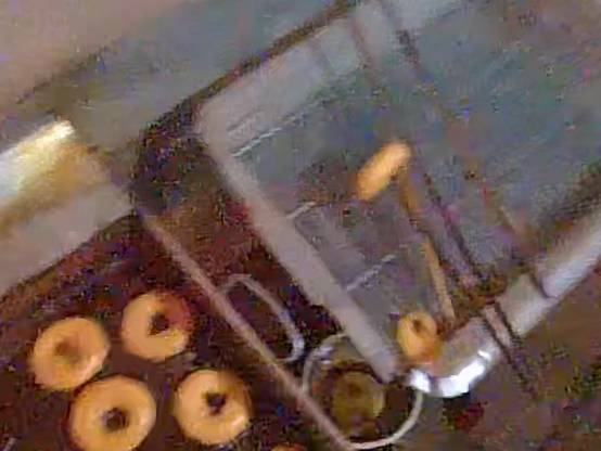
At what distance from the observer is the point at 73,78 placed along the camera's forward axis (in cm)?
78.2

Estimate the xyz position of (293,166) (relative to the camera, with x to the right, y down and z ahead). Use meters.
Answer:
(-0.010, -0.086, 0.927)

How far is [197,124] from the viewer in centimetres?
86.7

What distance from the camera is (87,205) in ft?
2.651

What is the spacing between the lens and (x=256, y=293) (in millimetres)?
827

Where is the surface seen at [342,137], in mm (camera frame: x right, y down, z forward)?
(60, -127, 917)

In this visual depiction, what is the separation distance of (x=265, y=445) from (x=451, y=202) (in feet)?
1.314

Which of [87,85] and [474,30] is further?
[474,30]

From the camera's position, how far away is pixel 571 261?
0.854 m

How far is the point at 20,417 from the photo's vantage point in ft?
2.464

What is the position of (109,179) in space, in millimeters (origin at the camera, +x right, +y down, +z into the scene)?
(-245, -59, 817)

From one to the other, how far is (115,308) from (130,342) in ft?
0.154

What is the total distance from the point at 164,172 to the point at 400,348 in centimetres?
39.1

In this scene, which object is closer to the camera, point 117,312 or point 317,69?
point 117,312

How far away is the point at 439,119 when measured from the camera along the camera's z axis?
2.883 feet

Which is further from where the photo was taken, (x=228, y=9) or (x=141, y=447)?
(x=228, y=9)

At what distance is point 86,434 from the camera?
773 mm

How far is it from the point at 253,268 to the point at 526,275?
361mm

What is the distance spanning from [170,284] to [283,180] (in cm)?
22.4

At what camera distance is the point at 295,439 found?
76.0 cm

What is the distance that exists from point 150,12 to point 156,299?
37.3 cm
